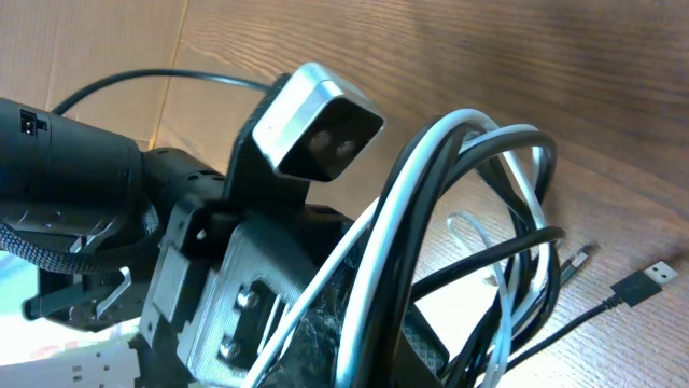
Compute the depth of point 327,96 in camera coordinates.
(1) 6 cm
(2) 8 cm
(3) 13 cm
3
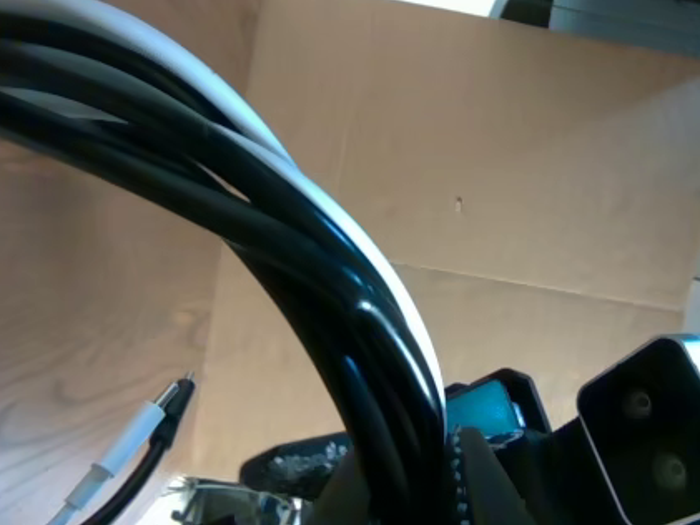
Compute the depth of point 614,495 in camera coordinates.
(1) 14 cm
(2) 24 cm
1
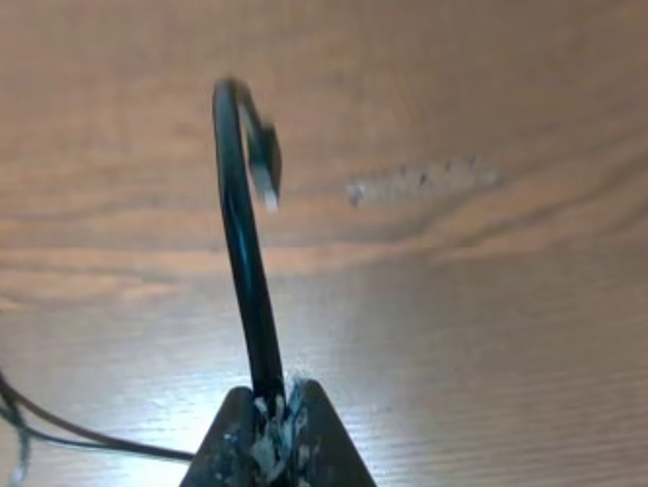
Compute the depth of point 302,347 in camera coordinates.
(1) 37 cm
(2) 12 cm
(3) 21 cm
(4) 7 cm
1
